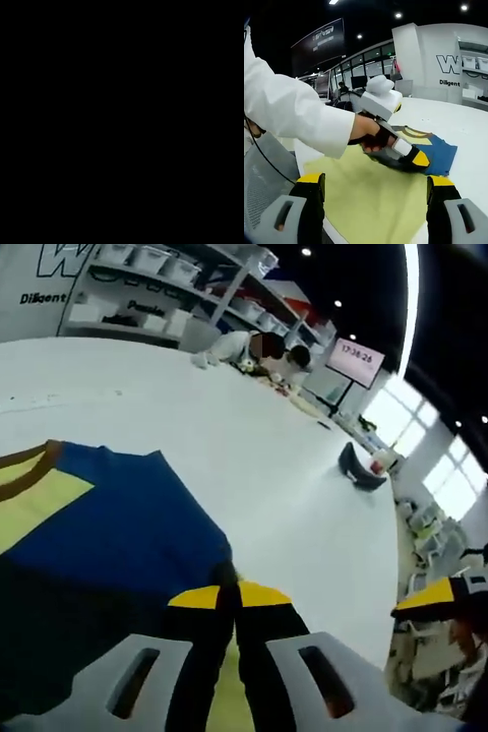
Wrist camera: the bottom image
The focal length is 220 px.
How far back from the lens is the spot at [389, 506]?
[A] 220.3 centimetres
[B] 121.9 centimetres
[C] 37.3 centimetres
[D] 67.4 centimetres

D

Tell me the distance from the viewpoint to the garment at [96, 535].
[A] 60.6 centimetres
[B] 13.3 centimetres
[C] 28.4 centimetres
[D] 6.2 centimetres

B

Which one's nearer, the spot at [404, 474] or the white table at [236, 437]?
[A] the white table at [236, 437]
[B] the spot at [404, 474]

A

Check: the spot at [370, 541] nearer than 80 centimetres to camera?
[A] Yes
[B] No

A

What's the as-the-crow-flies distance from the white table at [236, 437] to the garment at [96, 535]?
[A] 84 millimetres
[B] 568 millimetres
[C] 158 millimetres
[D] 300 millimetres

D

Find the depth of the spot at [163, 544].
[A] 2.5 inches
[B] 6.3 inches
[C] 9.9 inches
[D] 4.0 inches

B

